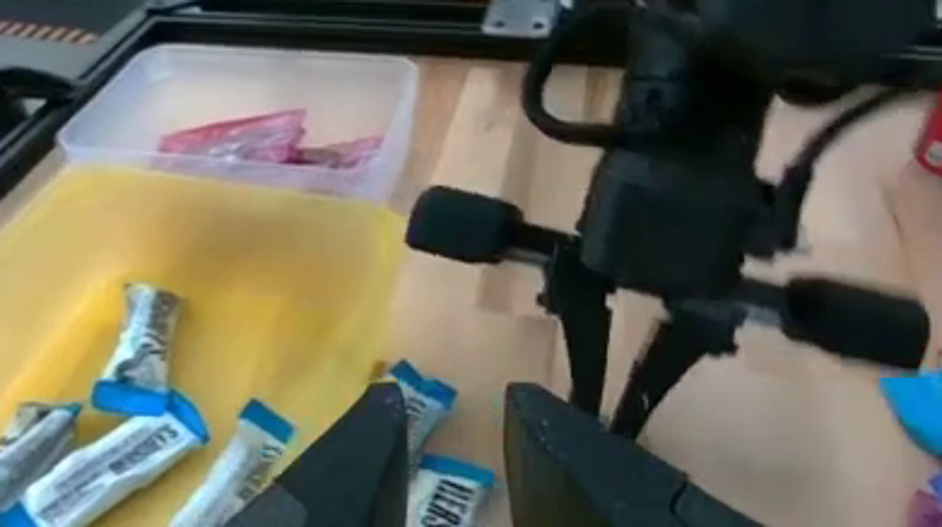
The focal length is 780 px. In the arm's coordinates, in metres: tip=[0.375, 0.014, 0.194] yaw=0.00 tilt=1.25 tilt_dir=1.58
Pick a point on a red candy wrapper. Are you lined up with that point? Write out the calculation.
Red candy wrapper: pixel (258, 138)
Spot straight below the gripper: below the image
Offset right in the image ≈ -0.094 m
Offset up in the image ≈ 0.357 m
Image right, in the arm's axes = (cos(yaw), sin(yaw)) = (cos(0.00), sin(0.00)) = (1.000, 0.000)
Image up, in the arm's axes = (-sin(yaw), cos(yaw)) = (0.000, 1.000)
Move = offset right × image right + offset up × image up = -0.094 × (1.000, 0.000) + 0.357 × (0.000, 1.000) = (-0.094, 0.357) m
Target = tip + move = (0.375, 0.014) + (-0.094, 0.357) = (0.281, 0.371) m
Distance to move = √((-0.094)² + 0.357²) = 0.369 m
Lined up (within 0.02 m)? 0.369 ≥ 0.02, so no
